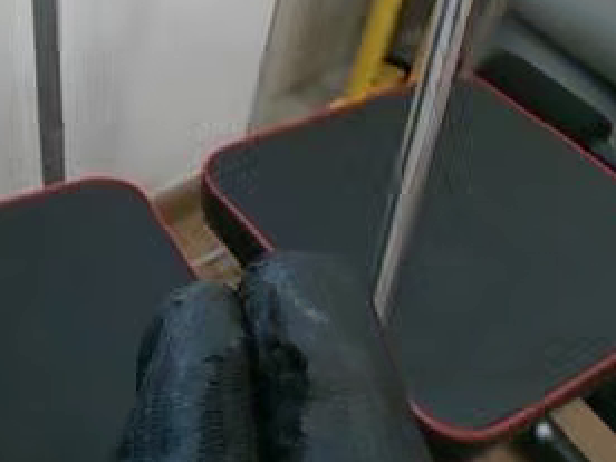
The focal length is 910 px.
Is the distance from the camera to the spot at (268, 132) smaller than the distance from the camera to the pole @ (427, 103)?
Answer: nope
Distance of the spot at (50, 123) from the lens in cm? A rough figure will do. Say it as you would aloud.
Answer: seventy-two centimetres
Which is more close to camera, the spot at (521, 393) or the spot at (362, 409)?
Answer: the spot at (362, 409)
